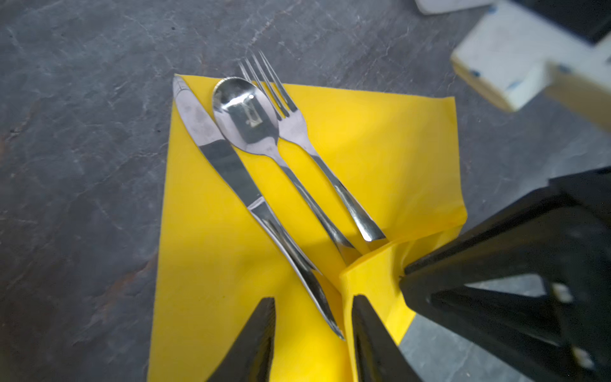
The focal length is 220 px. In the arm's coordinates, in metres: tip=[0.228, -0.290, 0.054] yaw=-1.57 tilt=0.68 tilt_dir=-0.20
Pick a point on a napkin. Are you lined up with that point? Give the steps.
Napkin: at (380, 149)
Going straight down, the gripper lands at: (297, 290)
Error right in the picture ≈ 0.059 m
Error up in the picture ≈ 0.086 m
Picture right, in the arm's axes = (cos(yaw), sin(yaw)) = (cos(-1.57), sin(-1.57)) = (0.001, -1.000)
Picture up, in the arm's axes = (-sin(yaw), cos(yaw)) = (1.000, 0.001)
Move = error right × picture right + error up × picture up = 0.059 × (0.001, -1.000) + 0.086 × (1.000, 0.001) = (0.086, -0.059) m
Target = tip + move = (0.228, -0.290) + (0.086, -0.059) = (0.314, -0.349) m
Distance to move = √(0.086² + (-0.059)²) = 0.104 m
Lined up (within 0.02 m)? 0.104 ≥ 0.02, so no
